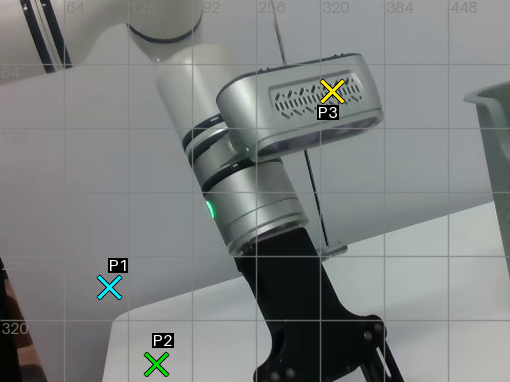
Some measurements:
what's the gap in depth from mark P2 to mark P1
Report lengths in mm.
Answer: Depth difference is 187 millimeters.
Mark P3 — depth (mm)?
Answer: About 395 millimeters from the camera.
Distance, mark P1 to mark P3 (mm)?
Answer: Somewhere around 518 millimeters.
